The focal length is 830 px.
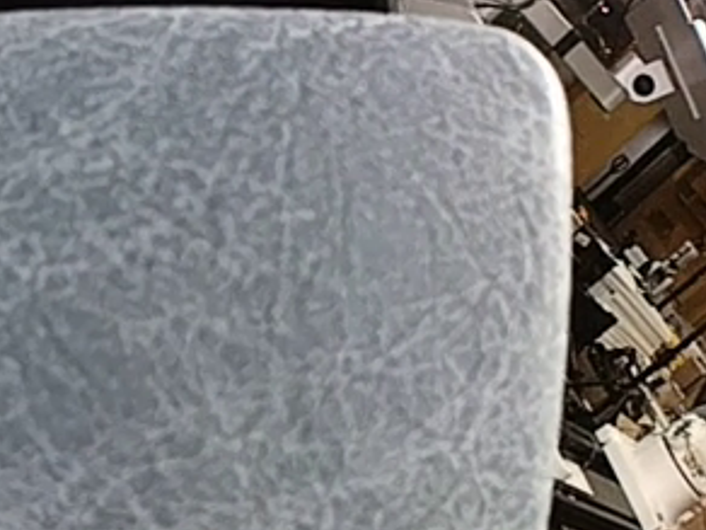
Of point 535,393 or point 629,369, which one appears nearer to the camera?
point 535,393

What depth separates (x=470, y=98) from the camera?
0.221 feet

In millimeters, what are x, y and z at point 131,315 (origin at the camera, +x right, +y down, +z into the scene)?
(-17, 4, 61)

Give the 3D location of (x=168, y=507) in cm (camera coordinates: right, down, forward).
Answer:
(-1.4, 1.9, 6.2)

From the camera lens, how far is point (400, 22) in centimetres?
6.7

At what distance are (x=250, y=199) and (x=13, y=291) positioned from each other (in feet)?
0.064

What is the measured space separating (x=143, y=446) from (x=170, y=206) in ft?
0.061

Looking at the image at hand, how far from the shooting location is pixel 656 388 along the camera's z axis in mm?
3560

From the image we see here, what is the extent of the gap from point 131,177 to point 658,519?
986 millimetres

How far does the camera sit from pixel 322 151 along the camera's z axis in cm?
6.4

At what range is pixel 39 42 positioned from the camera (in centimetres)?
5.9

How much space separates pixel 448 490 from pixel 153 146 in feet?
0.121

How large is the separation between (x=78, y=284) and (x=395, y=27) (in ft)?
0.107

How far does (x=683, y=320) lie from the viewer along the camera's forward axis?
4.536 metres

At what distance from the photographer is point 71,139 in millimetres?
59

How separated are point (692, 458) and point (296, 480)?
0.986 metres

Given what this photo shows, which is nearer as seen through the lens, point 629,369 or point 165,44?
point 165,44

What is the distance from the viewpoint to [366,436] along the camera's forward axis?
66 millimetres

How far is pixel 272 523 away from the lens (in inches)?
2.52

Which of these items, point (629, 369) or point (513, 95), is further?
point (629, 369)

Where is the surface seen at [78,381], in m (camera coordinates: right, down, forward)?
(-0.021, 0.009, 0.060)
